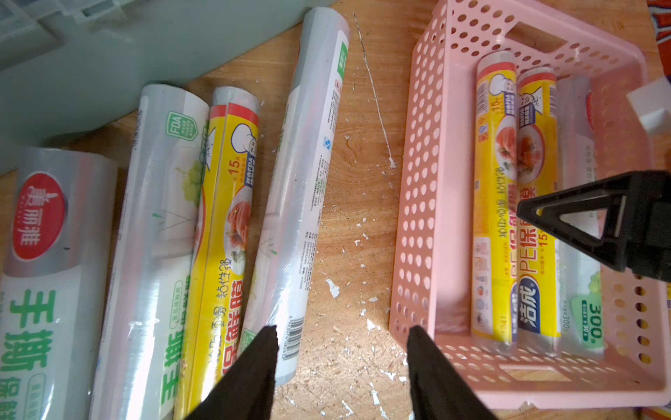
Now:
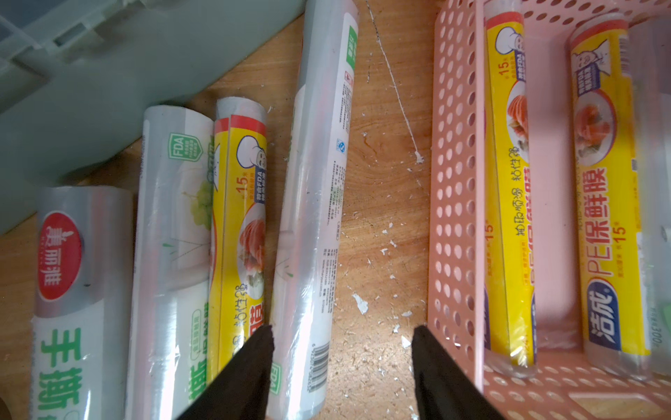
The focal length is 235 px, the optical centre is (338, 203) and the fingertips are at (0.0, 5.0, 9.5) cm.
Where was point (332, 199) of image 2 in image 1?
[316, 188]
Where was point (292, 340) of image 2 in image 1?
[271, 311]
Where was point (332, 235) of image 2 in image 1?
[314, 220]
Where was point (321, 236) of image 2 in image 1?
[304, 220]
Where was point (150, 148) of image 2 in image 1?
[147, 123]
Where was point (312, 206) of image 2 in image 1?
[298, 192]
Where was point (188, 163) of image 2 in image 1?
[183, 141]
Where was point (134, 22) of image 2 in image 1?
[152, 6]
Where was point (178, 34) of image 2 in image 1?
[189, 23]
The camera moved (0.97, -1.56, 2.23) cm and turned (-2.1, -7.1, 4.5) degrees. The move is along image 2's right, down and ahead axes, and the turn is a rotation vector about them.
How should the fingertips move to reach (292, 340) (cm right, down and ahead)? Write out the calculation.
Match in image 1: (271, 311)
Lens distortion: small
With the camera's turn undone = (271, 311) rotated by (2.1, 7.1, -4.5) degrees = (310, 302)
Parallax in y = 302 − 340 = -38 px
Pixels from centre = 302 − 203 = 99 px
Depth = (focal length × move down − pixels from centre × move ahead) ÷ parallax = (235 × (-1.56) − 99 × 2.23) ÷ (-38) = (-366.6 − 220.77) ÷ (-38) = -587.37 ÷ (-38) = 15.5 cm
Right of the camera ≈ -3.0 cm
Down from the camera ≈ 8.4 cm
From the fingertips = (right, down, depth) − fingertips = (-3.0, 8.4, 15.5) − (0.0, 5.0, 9.5) = (-3.0, 3.4, 6.0) cm
Is that point where the fingertips would close? no
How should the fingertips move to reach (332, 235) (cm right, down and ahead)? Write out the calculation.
Match in image 1: (314, 220)
Lens distortion: small
With the camera's turn undone = (314, 220) rotated by (2.1, 7.1, -4.5) degrees = (344, 212)
Parallax in y = 212 − 235 = -23 px
Pixels from centre = 212 − 203 = 9 px
Depth = (focal length × move down − pixels from centre × move ahead) ÷ parallax = (235 × (-1.56) − 9 × 2.23) ÷ (-23) = (-366.6 − 20.07) ÷ (-23) = -386.67 ÷ (-23) = 16.8 cm
Right of the camera ≈ -0.4 cm
Down from the camera ≈ 2.1 cm
From the fingertips = (right, down, depth) − fingertips = (-0.4, 2.1, 16.8) − (0.0, 5.0, 9.5) = (-0.4, -2.9, 7.3) cm
Is that point where the fingertips would close? no
